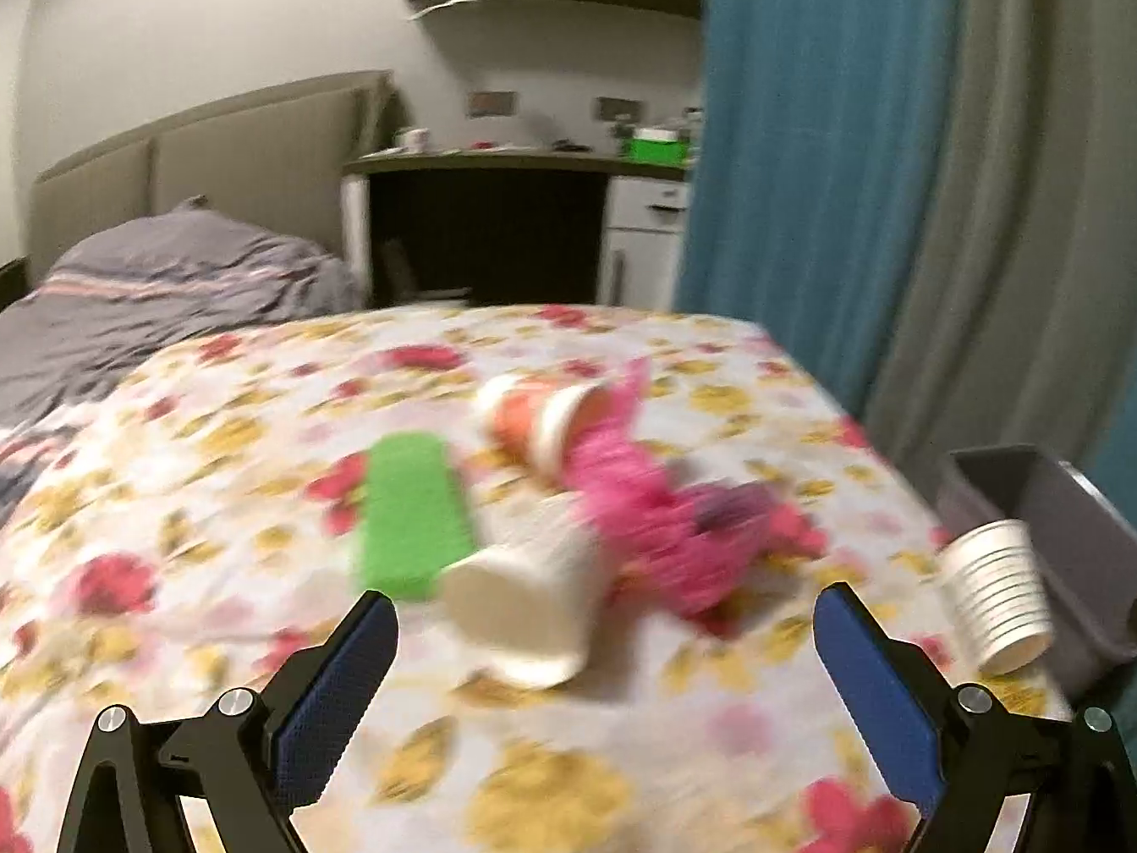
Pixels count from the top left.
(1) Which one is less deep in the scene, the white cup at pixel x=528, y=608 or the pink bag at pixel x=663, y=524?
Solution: the white cup
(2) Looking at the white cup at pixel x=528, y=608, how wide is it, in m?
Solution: around 0.073 metres
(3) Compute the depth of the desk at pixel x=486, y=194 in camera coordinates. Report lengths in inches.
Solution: around 53.5 inches
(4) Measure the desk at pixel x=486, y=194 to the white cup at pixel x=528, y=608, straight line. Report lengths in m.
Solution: around 1.460 metres
